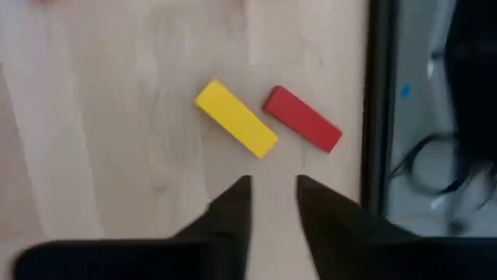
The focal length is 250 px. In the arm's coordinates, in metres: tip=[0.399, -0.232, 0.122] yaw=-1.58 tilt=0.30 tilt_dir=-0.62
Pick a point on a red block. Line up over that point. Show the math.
Red block: pixel (285, 107)
Spot straight below the gripper: (237, 145)
Offset right in the picture ≈ 0.041 m
Offset up in the picture ≈ 0.035 m
Picture right, in the arm's axes = (cos(yaw), sin(yaw)) = (cos(-1.58), sin(-1.58)) = (-0.009, -1.000)
Picture up, in the arm's axes = (-sin(yaw), cos(yaw)) = (1.000, -0.009)
Move = offset right * picture right + offset up * picture up = 0.041 * (-0.009, -1.000) + 0.035 * (1.000, -0.009) = (0.035, -0.041) m
New position = tip + move = (0.399, -0.232) + (0.035, -0.041) = (0.434, -0.273) m
Length of the move = sqrt(0.035^2 + (-0.041)^2) = 0.054 m
Lined up already (within 0.02 m)? 0.054 >= 0.02, so no
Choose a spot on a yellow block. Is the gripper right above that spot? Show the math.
Yellow block: pixel (218, 102)
Spot straight below the gripper: (237, 145)
Offset right in the picture ≈ -0.017 m
Offset up in the picture ≈ 0.039 m
Picture right, in the arm's axes = (cos(yaw), sin(yaw)) = (cos(-1.58), sin(-1.58)) = (-0.009, -1.000)
Picture up, in the arm's axes = (-sin(yaw), cos(yaw)) = (1.000, -0.009)
Move = offset right * picture right + offset up * picture up = -0.017 * (-0.009, -1.000) + 0.039 * (1.000, -0.009) = (0.039, 0.017) m
New position = tip + move = (0.399, -0.232) + (0.039, 0.017) = (0.438, -0.215) m
Length of the move = sqrt(0.039^2 + 0.017^2) = 0.043 m
Lined up (within 0.02 m)? 0.043 >= 0.02, so no
